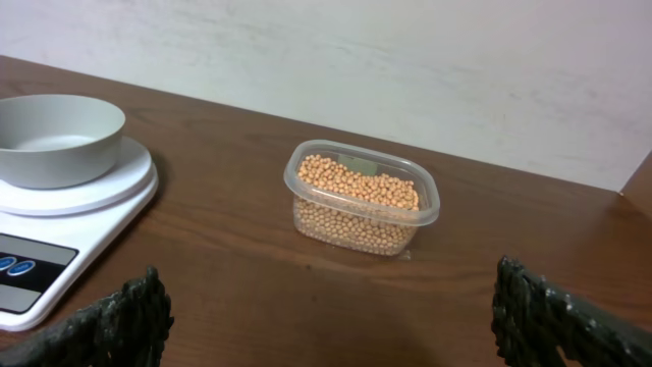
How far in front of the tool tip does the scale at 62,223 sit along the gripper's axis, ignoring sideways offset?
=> ~17.1 centimetres
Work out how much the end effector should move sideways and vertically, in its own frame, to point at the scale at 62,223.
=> left by 22.8 centimetres; down by 8.1 centimetres
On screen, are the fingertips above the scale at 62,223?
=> no
